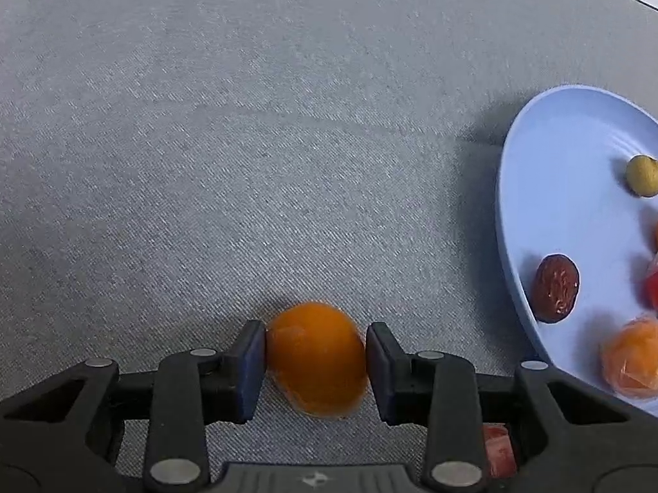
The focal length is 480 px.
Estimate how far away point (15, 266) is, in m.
0.17
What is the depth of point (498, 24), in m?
0.29
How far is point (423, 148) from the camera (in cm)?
23.1
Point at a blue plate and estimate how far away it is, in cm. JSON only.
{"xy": [558, 147], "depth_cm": 24.1}
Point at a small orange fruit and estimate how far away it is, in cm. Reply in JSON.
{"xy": [317, 359], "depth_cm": 14.0}
